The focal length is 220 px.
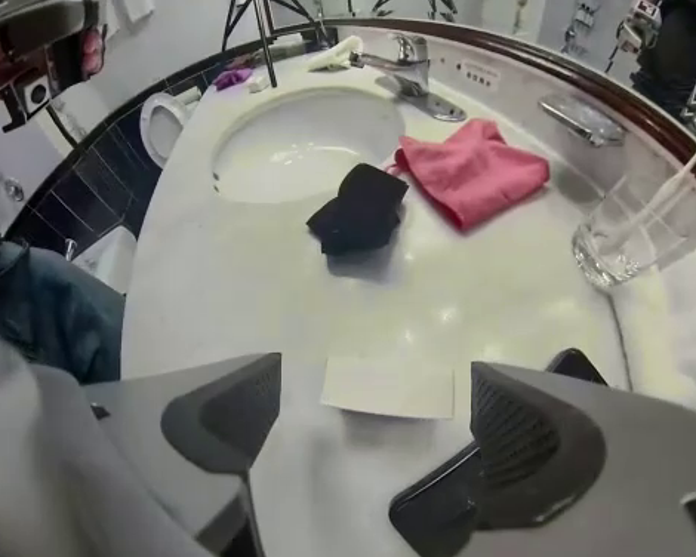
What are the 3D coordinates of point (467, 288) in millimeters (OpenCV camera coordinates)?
(94, 9, 162)

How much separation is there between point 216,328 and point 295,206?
0.141 metres

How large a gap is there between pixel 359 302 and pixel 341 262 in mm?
40

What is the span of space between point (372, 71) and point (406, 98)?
0.236 meters

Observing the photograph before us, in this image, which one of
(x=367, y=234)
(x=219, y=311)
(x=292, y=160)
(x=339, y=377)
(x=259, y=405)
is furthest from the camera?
(x=292, y=160)

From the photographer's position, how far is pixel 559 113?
0.132 metres

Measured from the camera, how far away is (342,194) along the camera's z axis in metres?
0.168

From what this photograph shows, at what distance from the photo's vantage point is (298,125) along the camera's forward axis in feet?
1.568

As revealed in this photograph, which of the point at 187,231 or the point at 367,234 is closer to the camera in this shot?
the point at 367,234

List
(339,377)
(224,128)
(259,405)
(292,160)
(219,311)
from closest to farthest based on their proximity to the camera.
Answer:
(259,405)
(339,377)
(219,311)
(224,128)
(292,160)

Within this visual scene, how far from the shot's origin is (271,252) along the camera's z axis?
0.687 ft

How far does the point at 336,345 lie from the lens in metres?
0.162

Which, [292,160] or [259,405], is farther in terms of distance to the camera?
[292,160]

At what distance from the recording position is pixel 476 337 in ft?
0.476

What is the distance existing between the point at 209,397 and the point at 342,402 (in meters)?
0.070

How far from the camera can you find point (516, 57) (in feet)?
0.572

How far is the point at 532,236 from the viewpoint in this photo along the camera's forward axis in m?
0.169

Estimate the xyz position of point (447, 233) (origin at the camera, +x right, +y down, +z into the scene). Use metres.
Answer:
(0.091, -0.040, 0.187)

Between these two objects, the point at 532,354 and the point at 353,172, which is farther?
the point at 353,172

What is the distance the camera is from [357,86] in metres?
0.394

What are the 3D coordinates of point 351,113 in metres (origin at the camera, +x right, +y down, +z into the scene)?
(-0.001, -0.383, 0.439)

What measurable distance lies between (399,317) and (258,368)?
0.108 m

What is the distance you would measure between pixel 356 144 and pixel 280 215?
1.254ft
